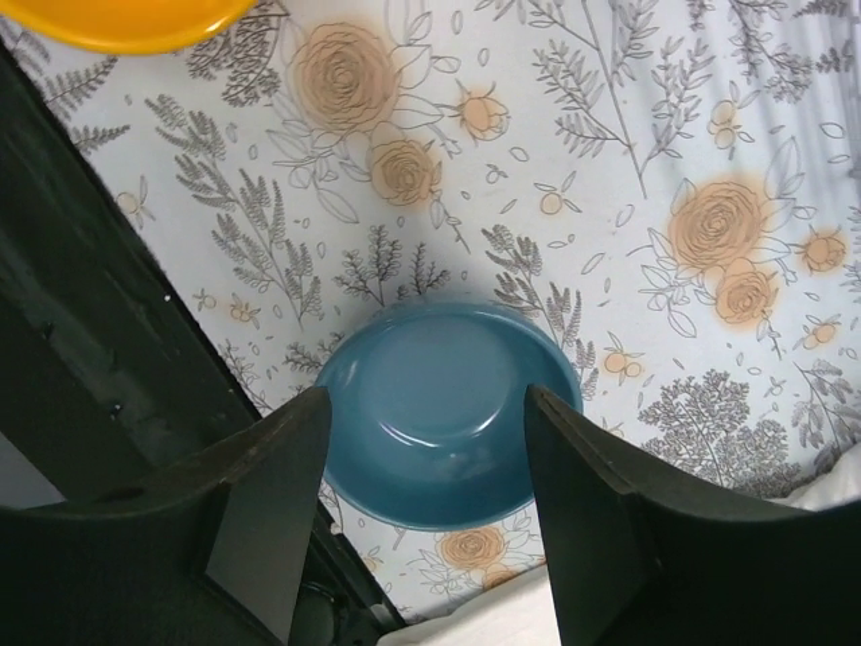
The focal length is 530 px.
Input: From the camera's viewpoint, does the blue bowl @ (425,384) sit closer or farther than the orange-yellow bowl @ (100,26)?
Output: farther
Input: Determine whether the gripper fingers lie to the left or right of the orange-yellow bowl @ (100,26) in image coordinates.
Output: right
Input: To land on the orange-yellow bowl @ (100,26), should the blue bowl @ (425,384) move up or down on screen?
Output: up
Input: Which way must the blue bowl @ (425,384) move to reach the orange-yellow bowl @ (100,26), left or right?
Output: left
